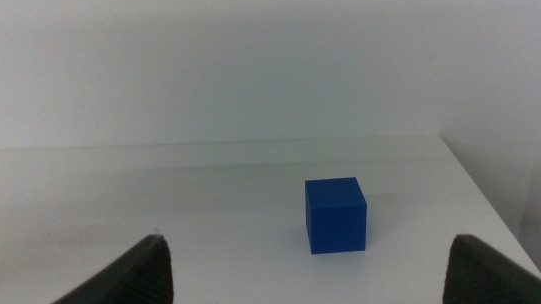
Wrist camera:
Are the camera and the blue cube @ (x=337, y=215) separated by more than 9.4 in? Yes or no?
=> Yes
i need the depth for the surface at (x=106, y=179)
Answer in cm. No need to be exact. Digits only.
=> 58
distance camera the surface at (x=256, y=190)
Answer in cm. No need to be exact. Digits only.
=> 53
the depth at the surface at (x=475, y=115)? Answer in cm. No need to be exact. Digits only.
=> 65
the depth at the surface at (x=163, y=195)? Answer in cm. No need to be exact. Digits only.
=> 53
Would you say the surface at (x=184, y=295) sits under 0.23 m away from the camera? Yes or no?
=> No
